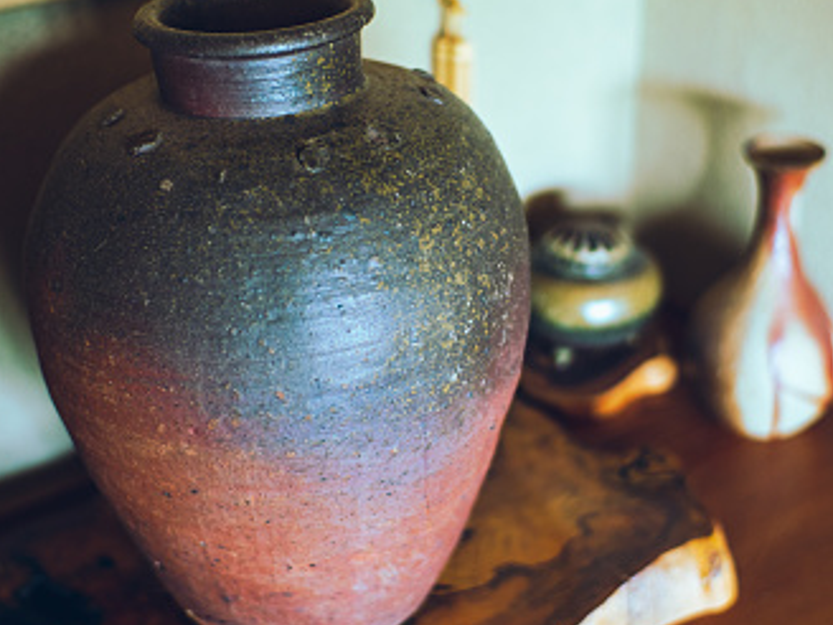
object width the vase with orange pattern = 10.4 cm
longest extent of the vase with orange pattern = 23.6 cm
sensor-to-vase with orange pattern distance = 105.5 cm
